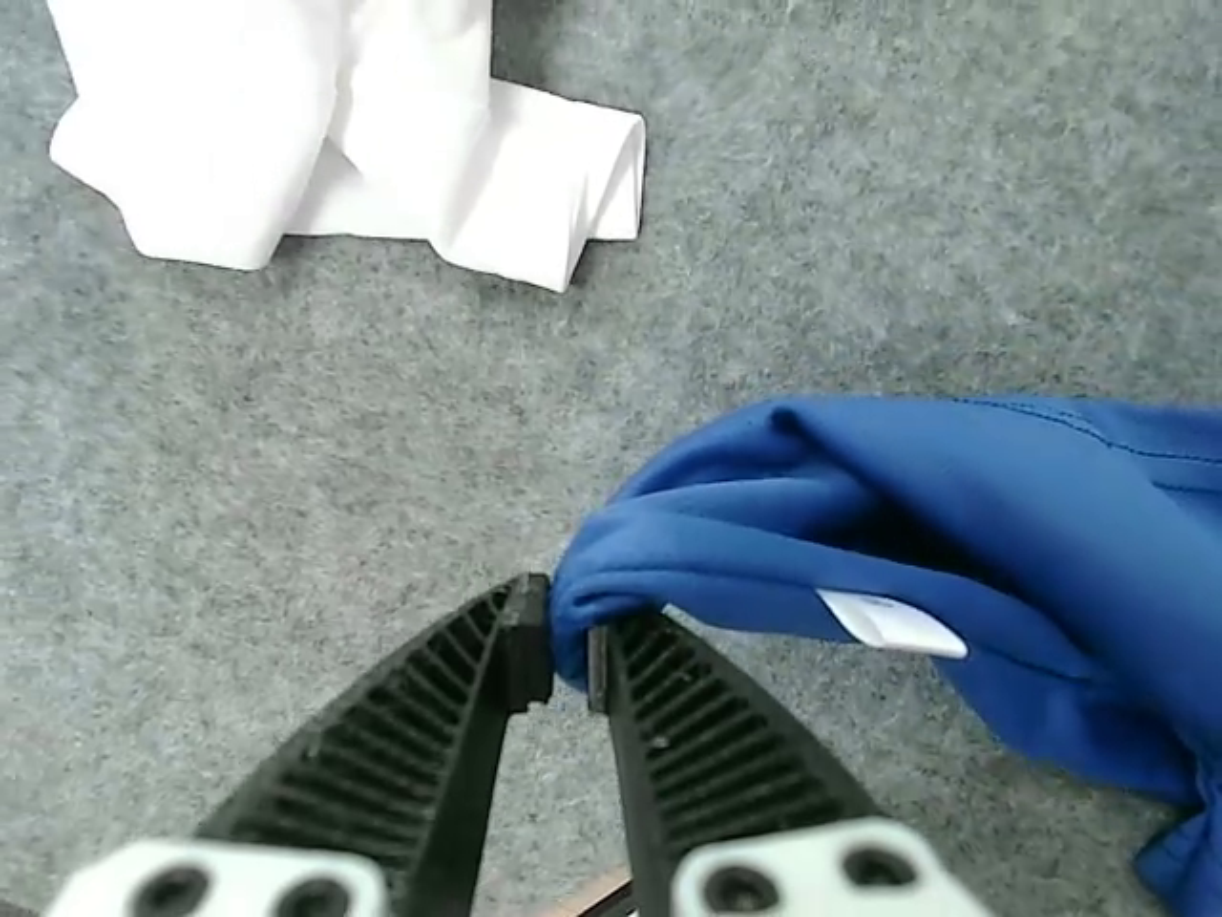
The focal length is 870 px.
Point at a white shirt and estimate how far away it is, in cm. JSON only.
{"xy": [325, 134], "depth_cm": 19.8}
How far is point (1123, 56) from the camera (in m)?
0.197
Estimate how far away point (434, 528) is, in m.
0.228
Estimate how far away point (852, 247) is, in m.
0.208
